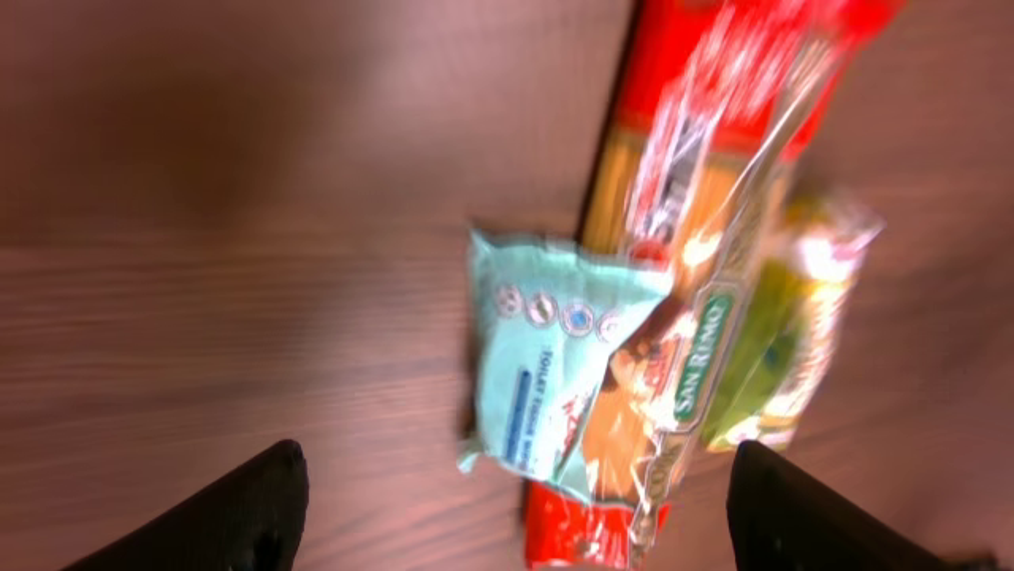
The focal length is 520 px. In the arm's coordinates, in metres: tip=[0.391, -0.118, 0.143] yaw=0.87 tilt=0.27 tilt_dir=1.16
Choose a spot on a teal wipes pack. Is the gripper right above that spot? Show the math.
Teal wipes pack: at (561, 302)
Spot straight below the gripper: (421, 244)
Gap right in the image ~ 0.052 m
Gap up in the image ~ -0.018 m
Image right, in the arm's axes = (cos(yaw), sin(yaw)) = (cos(0.87), sin(0.87)) = (0.645, 0.764)
Image up, in the arm's axes = (-sin(yaw), cos(yaw)) = (-0.764, 0.645)
Move = gap right * image right + gap up * image up = 0.052 * (0.645, 0.764) + (-0.018) * (-0.764, 0.645) = (0.047, 0.028) m
New position = tip + move = (0.391, -0.118) + (0.047, 0.028) = (0.438, -0.090) m
Distance to move = sqrt(0.047**2 + 0.028**2) = 0.055 m
Lined up (within 0.02 m)? 0.055 >= 0.02, so no
